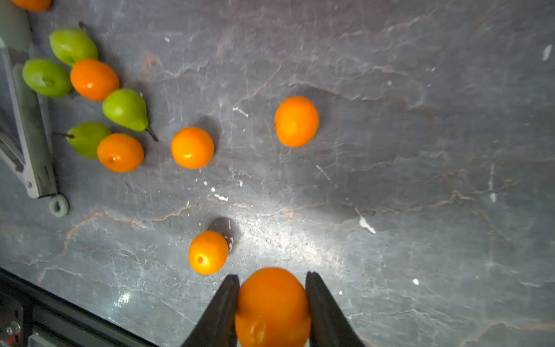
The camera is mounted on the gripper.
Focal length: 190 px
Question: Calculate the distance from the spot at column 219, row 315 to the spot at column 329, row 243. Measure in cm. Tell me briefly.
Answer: Straight-line distance, the spot at column 219, row 315 to the spot at column 329, row 243: 11.7 cm.

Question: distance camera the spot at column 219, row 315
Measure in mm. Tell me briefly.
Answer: The distance from the camera to the spot at column 219, row 315 is 68 mm.

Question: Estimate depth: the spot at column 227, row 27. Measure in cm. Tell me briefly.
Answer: The camera sees the spot at column 227, row 27 at a depth of 16.2 cm.

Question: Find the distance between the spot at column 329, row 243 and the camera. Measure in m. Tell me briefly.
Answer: The estimated depth of the spot at column 329, row 243 from the camera is 0.163 m.

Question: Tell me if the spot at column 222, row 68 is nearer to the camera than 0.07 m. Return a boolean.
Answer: false

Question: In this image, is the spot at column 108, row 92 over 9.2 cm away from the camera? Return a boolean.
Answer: true

